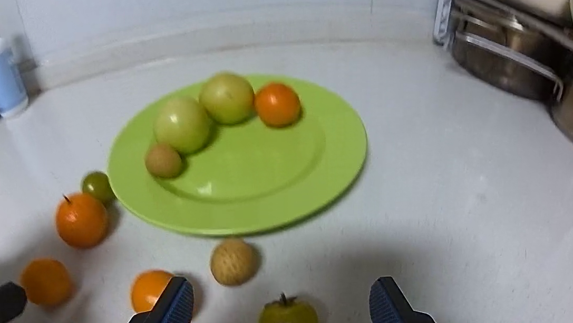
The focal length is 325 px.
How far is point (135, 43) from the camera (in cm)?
42.6
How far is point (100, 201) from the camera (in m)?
0.222
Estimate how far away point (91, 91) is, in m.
0.401
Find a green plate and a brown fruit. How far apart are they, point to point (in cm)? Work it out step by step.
Green plate: at (308, 168), depth ~ 24.5 cm
Brown fruit: at (232, 262), depth ~ 17.3 cm
Offset across the image ~ 7.4 cm
Depth offset = 24.5 - 17.3 = 7.2 cm
Total distance = sqrt(offset across the image**2 + depth offset**2) = sqrt(7.4**2 + 7.2**2) = 10.3 cm
